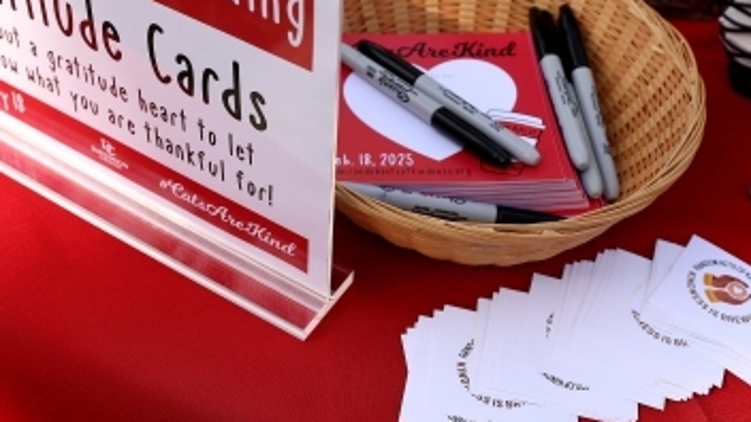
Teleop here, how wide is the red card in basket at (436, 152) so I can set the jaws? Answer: About 4.9 inches.
